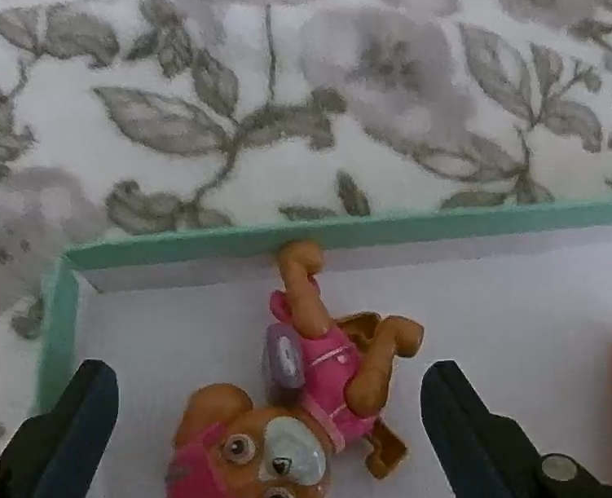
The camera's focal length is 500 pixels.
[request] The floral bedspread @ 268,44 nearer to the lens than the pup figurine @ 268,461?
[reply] No
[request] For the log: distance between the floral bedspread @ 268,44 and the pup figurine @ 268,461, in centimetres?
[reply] 15.4 cm
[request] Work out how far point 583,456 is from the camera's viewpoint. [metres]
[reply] 0.139 m
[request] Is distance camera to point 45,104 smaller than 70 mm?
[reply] No
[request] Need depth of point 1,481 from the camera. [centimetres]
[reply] 6.5 cm
